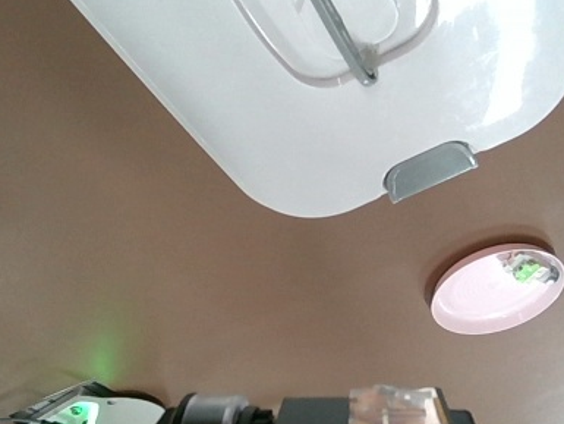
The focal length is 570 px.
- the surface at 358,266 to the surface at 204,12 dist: 18 inches
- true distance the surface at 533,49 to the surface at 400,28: 3 inches
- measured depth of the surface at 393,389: 6 inches
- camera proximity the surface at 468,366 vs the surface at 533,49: the surface at 533,49
